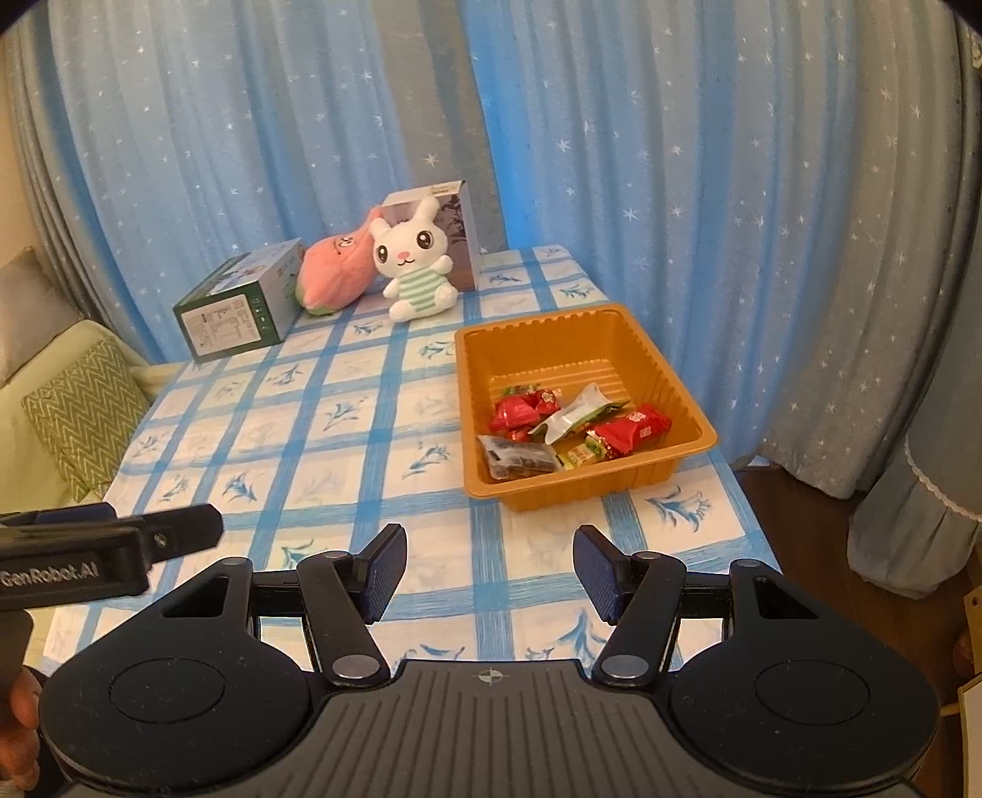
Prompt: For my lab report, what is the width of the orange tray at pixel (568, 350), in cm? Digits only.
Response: 21.3

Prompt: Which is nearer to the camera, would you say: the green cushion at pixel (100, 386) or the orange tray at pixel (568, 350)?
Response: orange tray

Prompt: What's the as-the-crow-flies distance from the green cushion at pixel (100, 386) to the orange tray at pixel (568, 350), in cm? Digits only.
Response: 135.8

